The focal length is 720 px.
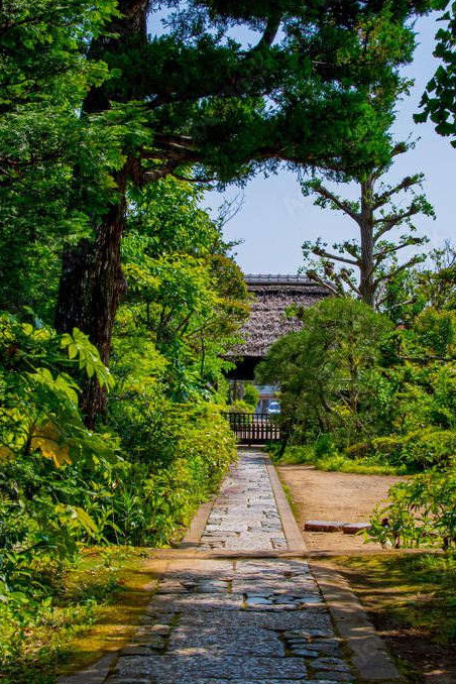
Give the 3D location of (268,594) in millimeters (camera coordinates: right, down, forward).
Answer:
(291, 1781, 5131)

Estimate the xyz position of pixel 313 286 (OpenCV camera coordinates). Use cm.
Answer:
(379, -249, 3179)

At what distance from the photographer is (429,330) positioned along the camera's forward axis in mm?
20481

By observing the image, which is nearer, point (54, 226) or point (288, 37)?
point (54, 226)

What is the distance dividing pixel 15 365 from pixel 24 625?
1.39m

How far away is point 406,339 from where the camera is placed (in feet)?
61.7

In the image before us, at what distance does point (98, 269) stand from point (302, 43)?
3237 mm

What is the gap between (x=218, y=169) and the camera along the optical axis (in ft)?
23.9

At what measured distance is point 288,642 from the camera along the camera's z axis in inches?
161

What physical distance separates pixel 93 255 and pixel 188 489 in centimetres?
264

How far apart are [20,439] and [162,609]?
1.46 metres

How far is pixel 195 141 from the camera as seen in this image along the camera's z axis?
7266 millimetres

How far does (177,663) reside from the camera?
12.1 ft

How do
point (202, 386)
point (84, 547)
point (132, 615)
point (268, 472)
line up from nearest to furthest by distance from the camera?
point (132, 615), point (84, 547), point (202, 386), point (268, 472)

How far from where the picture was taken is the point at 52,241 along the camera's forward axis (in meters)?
4.71

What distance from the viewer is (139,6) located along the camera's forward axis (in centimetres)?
752

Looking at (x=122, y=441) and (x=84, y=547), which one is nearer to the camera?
(x=84, y=547)

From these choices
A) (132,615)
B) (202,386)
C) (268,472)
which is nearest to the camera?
(132,615)

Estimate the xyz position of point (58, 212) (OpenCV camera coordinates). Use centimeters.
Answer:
(-114, -87, 489)

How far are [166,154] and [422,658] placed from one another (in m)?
5.46

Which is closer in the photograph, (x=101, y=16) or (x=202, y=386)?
(x=101, y=16)

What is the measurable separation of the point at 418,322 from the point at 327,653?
694 inches

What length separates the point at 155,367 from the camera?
8239mm
